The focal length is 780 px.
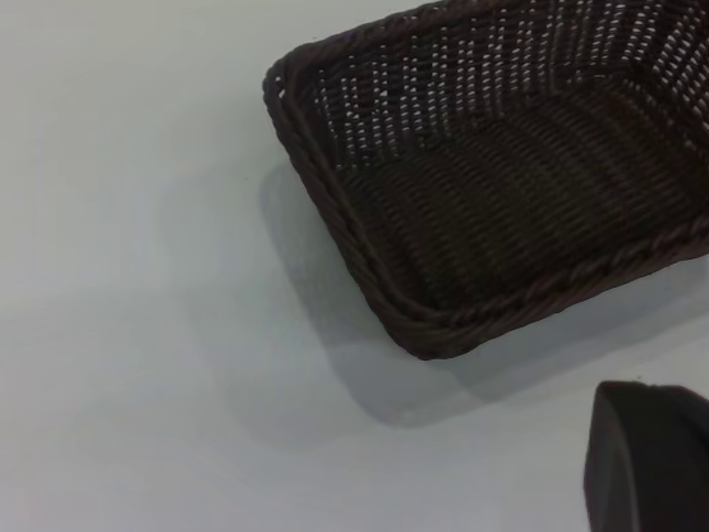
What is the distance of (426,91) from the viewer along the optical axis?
505 millimetres

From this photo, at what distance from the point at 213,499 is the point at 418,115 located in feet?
0.885

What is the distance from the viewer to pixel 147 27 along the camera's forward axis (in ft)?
2.013

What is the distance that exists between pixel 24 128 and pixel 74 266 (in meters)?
0.127

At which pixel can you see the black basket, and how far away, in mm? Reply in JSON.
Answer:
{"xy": [523, 154], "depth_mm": 529}

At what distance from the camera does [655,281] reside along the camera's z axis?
0.501m

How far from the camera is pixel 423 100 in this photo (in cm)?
50.9

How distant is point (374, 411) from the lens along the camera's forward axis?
0.450m

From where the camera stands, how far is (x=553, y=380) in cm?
46.3

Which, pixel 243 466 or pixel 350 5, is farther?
pixel 350 5

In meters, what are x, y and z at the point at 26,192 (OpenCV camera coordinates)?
(-0.219, -0.049, 0.525)

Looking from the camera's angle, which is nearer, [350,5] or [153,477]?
[153,477]

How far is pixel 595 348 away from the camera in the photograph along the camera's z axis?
0.475 meters

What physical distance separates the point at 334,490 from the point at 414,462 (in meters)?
0.047

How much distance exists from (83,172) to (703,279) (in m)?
0.414

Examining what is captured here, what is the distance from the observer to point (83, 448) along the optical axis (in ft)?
1.423

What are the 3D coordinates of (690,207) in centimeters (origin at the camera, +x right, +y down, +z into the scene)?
(21.4, -3.7, 50.4)
